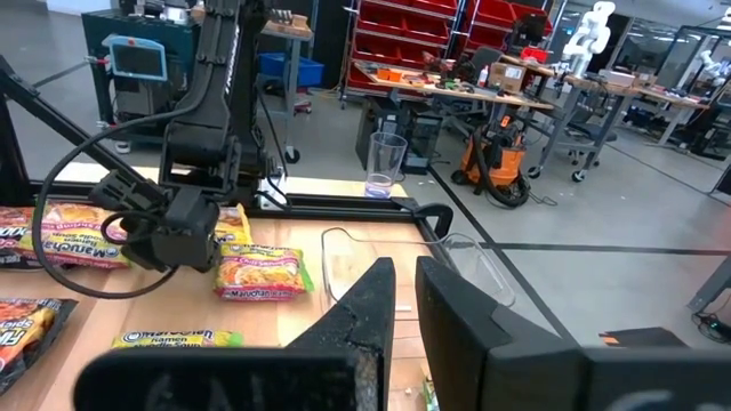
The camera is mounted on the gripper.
Figure out the three-component gripper-frame offset to the yellow packet at column 207, row 335.
Left 20.3 centimeters, then down 24.2 centimeters, then forward 26.3 centimeters
